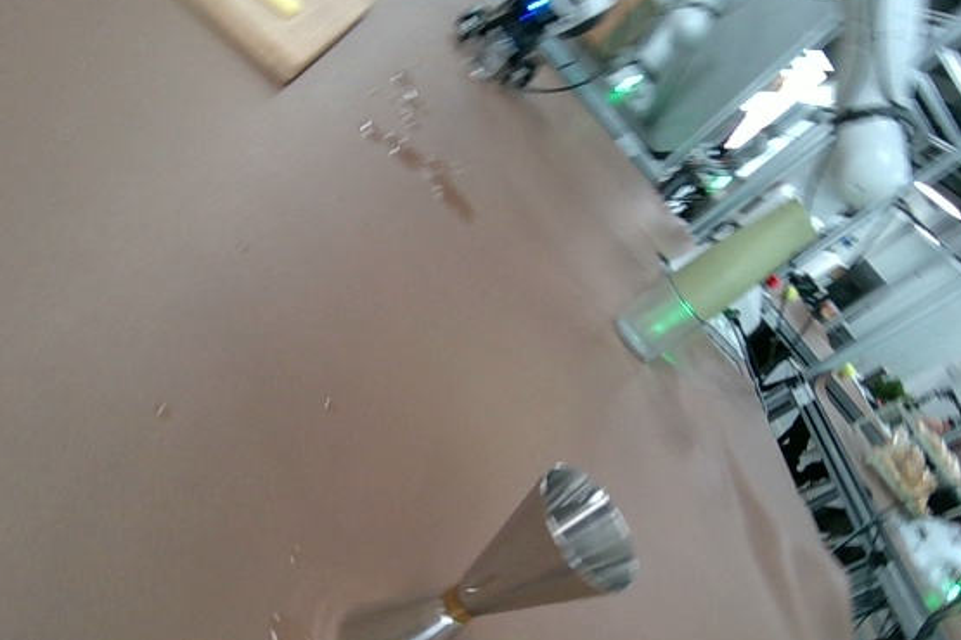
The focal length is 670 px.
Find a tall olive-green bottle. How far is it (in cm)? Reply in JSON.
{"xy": [719, 275], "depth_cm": 73.8}
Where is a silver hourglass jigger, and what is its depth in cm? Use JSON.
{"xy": [485, 585], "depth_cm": 23.3}
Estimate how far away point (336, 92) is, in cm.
57.5
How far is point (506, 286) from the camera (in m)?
0.614
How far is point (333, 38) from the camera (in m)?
0.594
